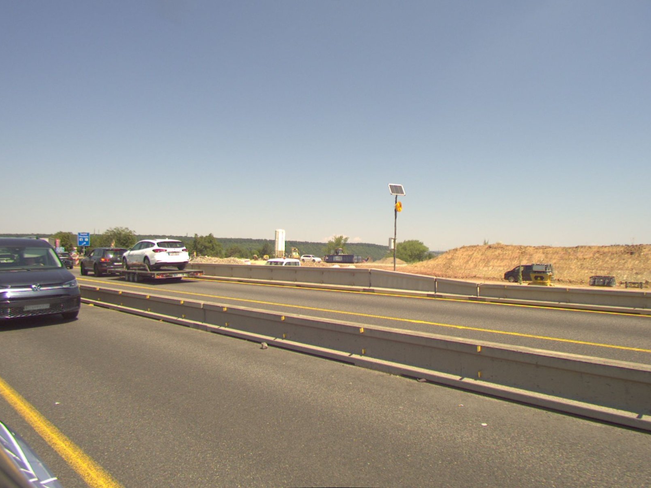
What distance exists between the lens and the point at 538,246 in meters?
53.2

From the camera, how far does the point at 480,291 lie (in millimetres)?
11155

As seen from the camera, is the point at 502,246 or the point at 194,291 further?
the point at 502,246

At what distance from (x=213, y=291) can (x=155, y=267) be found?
468 cm

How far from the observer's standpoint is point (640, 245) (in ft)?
147

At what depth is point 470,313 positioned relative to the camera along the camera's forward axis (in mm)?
9127

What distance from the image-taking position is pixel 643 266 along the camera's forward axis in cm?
4182

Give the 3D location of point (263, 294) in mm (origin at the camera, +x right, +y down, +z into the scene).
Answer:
(-2125, 1667, 13899)

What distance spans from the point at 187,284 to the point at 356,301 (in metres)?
9.59

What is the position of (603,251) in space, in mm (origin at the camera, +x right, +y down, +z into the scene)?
(32885, 805, 47064)

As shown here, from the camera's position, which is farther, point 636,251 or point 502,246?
point 502,246

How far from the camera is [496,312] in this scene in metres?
9.06

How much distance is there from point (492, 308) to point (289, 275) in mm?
8668

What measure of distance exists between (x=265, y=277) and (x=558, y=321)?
12.1m

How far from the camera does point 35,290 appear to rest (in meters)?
9.19

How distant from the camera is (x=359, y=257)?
241 feet

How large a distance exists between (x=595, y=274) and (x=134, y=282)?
46.2 meters

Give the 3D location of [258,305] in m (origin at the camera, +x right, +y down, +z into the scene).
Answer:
(-1.80, 1.59, 10.89)

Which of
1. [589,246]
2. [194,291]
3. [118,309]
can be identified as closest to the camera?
[118,309]

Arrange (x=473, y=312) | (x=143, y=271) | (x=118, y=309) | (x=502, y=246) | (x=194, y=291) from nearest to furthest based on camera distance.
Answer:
(x=473, y=312)
(x=118, y=309)
(x=194, y=291)
(x=143, y=271)
(x=502, y=246)

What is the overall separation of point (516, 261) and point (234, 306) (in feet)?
163

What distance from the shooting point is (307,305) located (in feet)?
35.1
